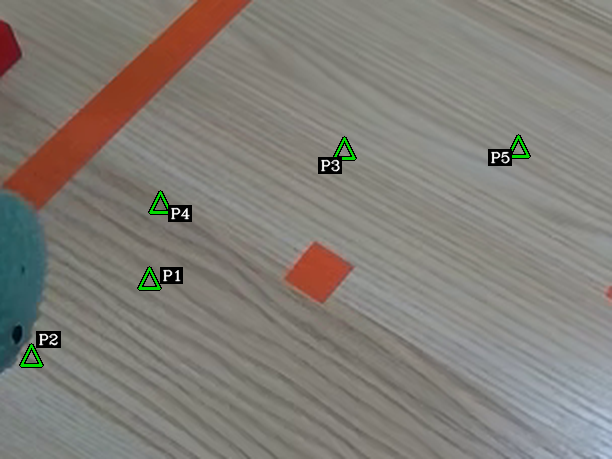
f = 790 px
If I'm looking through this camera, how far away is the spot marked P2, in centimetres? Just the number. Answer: 30
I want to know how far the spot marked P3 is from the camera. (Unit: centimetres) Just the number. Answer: 33
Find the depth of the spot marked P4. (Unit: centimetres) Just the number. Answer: 33
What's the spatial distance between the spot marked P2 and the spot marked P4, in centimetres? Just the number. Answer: 7
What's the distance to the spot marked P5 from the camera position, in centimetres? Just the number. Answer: 33
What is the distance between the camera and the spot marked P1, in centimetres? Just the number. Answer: 31
